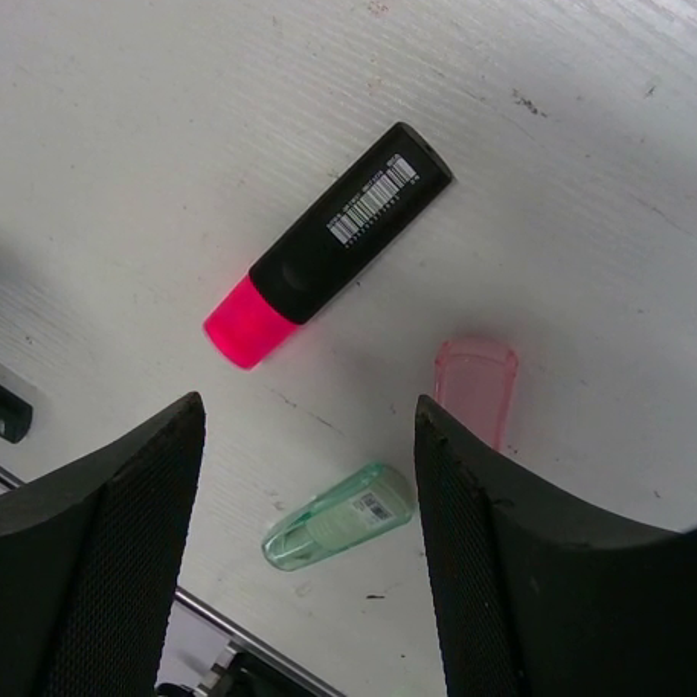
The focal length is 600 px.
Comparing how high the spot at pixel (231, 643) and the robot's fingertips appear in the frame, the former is lower.
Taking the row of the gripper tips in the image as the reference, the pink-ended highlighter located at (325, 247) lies above it.
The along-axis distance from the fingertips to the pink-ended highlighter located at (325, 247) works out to 6 cm.
